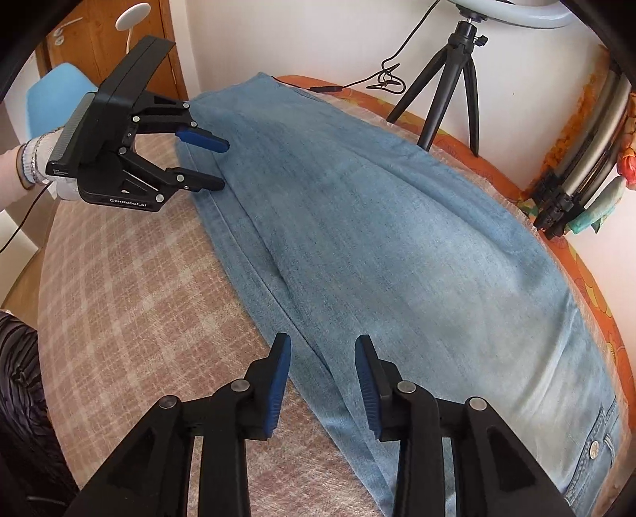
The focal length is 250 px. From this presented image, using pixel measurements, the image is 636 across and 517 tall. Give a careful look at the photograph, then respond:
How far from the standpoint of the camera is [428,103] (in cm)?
31.1

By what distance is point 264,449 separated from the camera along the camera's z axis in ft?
0.37

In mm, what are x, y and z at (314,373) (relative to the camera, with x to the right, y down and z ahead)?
(-4, 60, 139)

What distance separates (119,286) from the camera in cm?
16.3

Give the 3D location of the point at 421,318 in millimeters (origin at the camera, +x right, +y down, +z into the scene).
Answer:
(69, 31, 157)

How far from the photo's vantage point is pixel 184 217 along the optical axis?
20.1cm

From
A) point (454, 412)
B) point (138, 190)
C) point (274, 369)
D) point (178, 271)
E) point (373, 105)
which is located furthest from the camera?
point (373, 105)

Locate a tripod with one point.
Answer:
[453,78]

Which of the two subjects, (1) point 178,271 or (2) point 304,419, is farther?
(1) point 178,271

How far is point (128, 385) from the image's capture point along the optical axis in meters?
0.13

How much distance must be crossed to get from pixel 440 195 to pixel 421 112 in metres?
0.25

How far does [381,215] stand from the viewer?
7.46 inches

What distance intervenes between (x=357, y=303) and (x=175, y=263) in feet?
0.48

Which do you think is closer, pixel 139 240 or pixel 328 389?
pixel 328 389

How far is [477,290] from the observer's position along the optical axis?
0.17 metres

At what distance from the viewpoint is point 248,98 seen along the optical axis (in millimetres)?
358

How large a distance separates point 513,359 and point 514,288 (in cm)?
6.6

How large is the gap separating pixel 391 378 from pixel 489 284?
0.496ft
